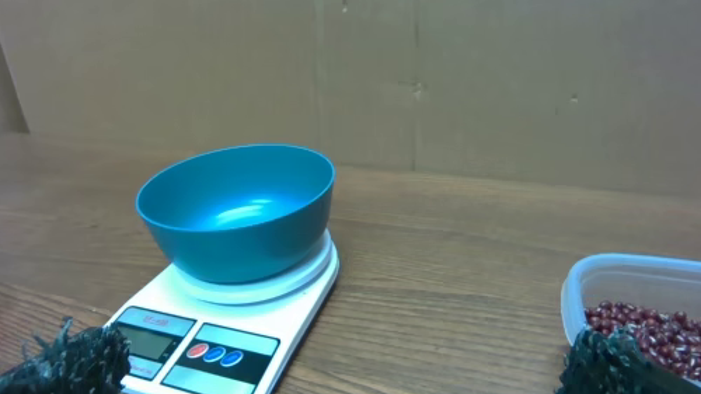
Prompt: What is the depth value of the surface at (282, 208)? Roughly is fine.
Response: 46 cm

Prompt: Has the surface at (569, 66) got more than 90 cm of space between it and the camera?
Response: no

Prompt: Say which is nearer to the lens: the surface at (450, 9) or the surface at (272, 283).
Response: the surface at (272, 283)

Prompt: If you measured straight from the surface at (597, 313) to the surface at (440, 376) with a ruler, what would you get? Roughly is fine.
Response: 11 cm

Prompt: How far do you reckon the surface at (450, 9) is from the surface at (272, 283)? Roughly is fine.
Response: 39 cm

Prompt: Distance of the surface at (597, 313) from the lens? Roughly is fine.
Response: 31 cm

